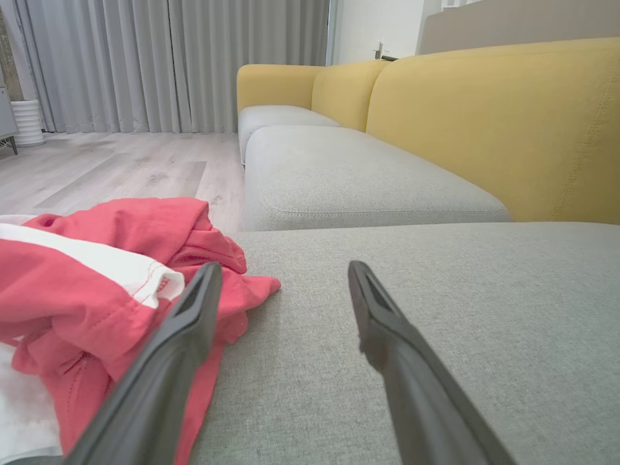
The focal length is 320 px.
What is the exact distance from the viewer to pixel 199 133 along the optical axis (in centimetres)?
330.2

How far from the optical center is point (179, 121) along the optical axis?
10.795ft

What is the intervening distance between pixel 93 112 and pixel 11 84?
787 millimetres

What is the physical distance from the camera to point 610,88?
0.610 m

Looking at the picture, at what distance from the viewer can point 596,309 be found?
29.2 centimetres

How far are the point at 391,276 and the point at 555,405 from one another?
15.4 cm

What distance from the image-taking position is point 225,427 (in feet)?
0.552

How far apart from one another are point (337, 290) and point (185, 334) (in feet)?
0.729

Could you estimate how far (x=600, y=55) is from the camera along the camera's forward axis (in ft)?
2.061

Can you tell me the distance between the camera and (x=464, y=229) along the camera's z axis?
44.3 cm

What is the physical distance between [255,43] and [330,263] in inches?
136.53

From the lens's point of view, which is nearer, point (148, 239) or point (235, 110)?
point (148, 239)

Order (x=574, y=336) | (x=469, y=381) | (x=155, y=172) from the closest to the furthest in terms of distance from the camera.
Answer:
(x=469, y=381)
(x=574, y=336)
(x=155, y=172)

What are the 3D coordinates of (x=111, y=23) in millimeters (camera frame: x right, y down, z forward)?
(-1839, -1949, 2793)

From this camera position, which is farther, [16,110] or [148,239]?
[16,110]

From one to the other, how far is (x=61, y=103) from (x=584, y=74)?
153.70 inches

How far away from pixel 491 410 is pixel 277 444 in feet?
0.440

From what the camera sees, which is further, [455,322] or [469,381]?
[455,322]

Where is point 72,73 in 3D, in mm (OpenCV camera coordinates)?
(-2293, -1552, 2867)

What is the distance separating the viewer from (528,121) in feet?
2.443

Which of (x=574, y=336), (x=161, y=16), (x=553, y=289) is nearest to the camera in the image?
(x=574, y=336)

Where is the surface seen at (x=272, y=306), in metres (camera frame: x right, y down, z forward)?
(-0.031, 0.063, 0.262)

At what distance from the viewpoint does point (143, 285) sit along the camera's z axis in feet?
0.453
